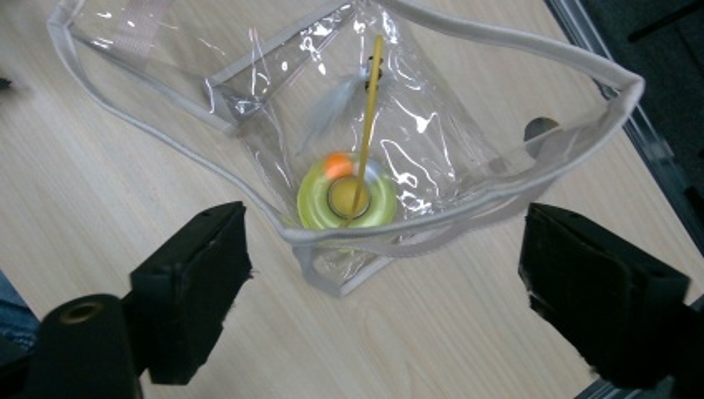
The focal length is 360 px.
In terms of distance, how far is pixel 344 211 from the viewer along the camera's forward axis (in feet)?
1.003

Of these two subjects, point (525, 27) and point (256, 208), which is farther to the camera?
point (525, 27)

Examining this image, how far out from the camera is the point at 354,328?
1.190 ft

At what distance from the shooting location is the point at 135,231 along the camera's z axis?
34.1 cm

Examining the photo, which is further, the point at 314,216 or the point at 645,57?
the point at 645,57

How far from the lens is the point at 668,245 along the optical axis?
404 mm

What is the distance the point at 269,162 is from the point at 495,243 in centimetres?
24.8

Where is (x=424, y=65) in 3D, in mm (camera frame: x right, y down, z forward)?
(75, -138, 373)

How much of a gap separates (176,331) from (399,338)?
1.100 ft

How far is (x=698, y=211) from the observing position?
44.04 inches

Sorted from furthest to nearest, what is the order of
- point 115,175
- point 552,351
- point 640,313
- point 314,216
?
point 552,351
point 115,175
point 314,216
point 640,313

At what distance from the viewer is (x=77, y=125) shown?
1.110 ft

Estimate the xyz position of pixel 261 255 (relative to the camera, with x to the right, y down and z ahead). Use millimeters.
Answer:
(-88, 55, 353)

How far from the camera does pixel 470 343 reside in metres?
0.377

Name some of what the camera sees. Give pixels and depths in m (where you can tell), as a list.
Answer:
- thin yellow stick (367, 117)
- pale feather (332, 103): 0.362 m

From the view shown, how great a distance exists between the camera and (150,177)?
1.127 feet

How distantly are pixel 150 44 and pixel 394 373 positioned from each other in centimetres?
36.8

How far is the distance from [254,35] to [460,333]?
0.367m
